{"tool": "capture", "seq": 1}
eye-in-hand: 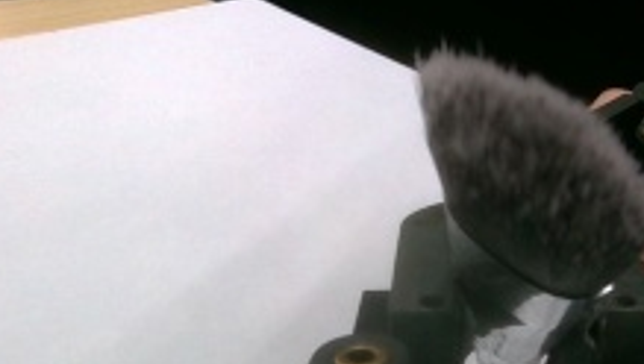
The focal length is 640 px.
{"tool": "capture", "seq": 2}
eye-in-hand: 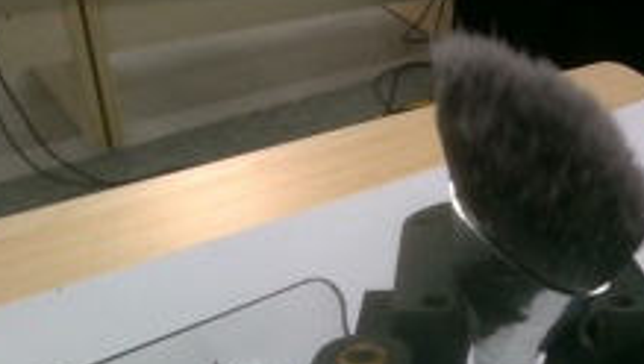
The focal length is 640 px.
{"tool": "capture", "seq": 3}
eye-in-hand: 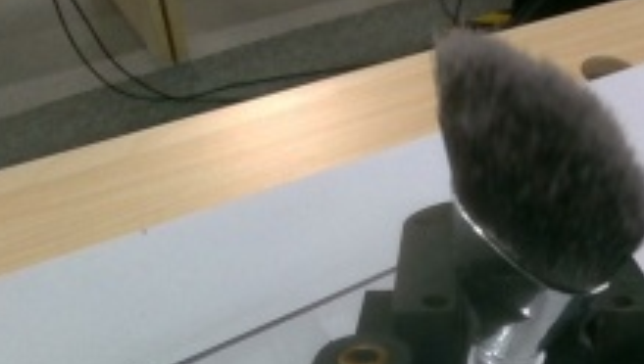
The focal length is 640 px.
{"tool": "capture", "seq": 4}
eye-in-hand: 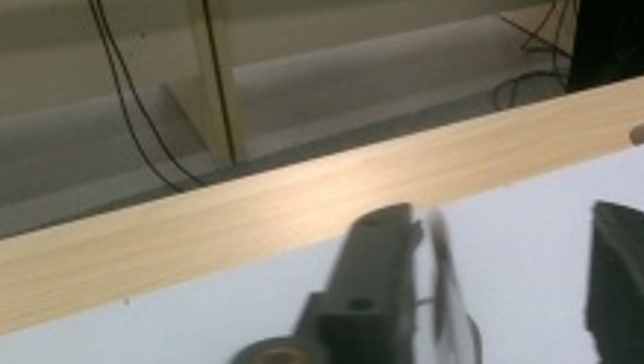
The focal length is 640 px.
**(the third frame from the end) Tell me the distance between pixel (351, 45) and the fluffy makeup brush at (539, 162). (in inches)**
76.1

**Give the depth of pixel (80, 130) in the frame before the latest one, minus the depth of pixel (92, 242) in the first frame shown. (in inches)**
44.7

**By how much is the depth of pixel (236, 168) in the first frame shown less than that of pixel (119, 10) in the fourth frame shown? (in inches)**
36.3

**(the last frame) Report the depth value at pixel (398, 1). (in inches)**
61.0

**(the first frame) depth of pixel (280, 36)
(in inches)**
21.7

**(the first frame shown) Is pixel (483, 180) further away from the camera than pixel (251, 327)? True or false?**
false

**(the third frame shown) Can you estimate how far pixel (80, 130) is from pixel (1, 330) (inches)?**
47.6

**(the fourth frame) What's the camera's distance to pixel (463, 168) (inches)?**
15.8

